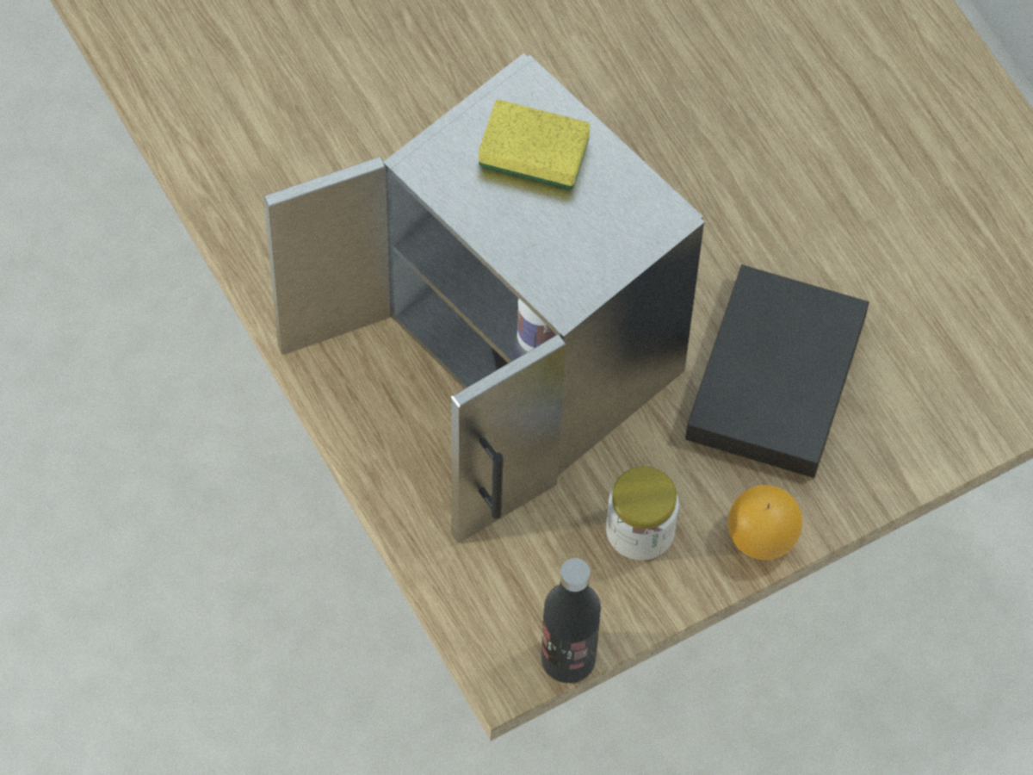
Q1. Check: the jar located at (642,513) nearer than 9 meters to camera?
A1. yes

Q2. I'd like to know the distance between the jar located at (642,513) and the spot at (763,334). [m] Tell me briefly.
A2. Best guess: 0.29 meters.

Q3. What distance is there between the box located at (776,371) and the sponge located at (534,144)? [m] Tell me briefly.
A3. The distance is about 0.44 meters.

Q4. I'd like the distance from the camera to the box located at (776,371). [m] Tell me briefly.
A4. It's 3.92 meters away.

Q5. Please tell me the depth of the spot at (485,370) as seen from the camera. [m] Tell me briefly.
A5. Roughly 3.95 meters.

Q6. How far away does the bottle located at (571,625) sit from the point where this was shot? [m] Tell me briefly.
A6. 3.66 meters from the camera.

